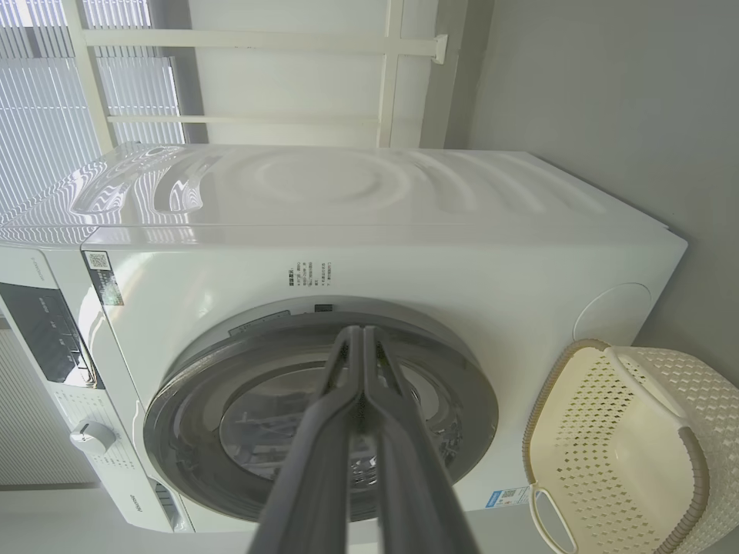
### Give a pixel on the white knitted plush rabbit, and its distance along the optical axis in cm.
There isn't a white knitted plush rabbit in this view.

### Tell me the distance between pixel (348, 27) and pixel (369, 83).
About 17.2 cm apart.

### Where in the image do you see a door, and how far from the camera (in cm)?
(260, 421), 53.4 cm

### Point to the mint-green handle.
I can't spot any mint-green handle.

